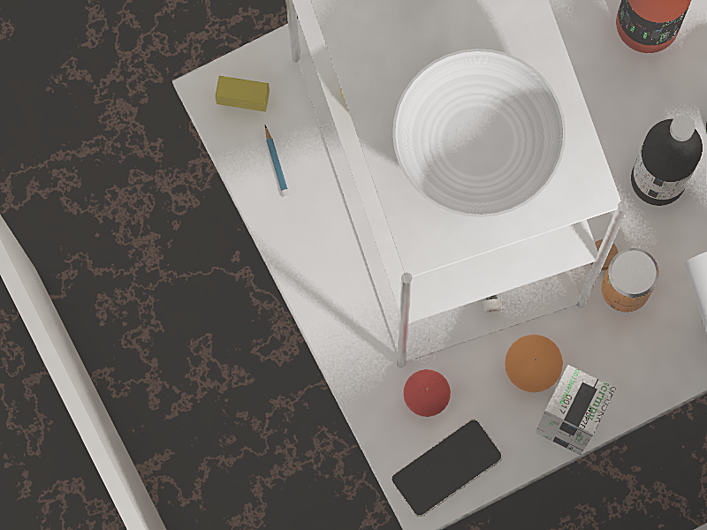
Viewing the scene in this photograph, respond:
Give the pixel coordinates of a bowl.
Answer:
[479, 132]

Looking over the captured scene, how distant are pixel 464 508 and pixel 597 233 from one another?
416 mm

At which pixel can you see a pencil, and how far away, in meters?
[277,164], 3.768 meters

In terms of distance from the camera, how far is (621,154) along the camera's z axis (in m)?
3.776

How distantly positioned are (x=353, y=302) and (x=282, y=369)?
29.11 inches

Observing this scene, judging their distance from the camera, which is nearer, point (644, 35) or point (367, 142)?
point (367, 142)

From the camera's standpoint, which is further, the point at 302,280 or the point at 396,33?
the point at 302,280

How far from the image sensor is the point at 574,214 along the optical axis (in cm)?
311.3

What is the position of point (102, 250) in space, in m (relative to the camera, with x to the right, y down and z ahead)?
(-0.407, -0.024, 4.500)

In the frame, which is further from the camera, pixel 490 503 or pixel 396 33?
pixel 490 503

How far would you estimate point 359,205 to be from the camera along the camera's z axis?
3758 mm

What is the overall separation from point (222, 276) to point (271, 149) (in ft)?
2.450

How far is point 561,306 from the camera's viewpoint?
3731mm

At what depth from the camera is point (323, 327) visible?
147.03 inches

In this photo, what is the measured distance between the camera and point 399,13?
3157 millimetres

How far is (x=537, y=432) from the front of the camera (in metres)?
3.690

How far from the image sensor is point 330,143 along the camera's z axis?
3.775m

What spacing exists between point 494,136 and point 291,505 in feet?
4.667

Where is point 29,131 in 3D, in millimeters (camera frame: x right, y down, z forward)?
(-530, -219, 4538)
